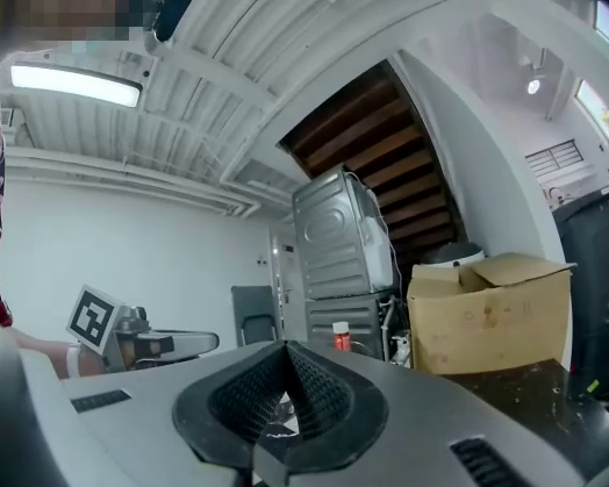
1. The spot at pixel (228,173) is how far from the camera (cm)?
Close to 177 cm.
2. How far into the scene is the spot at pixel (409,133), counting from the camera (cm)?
About 139 cm.
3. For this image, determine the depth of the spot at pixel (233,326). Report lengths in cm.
About 199 cm.
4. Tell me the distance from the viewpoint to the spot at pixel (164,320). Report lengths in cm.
Approximately 146 cm.
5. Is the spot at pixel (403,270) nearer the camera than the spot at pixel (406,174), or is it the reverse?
Should be the spot at pixel (406,174).
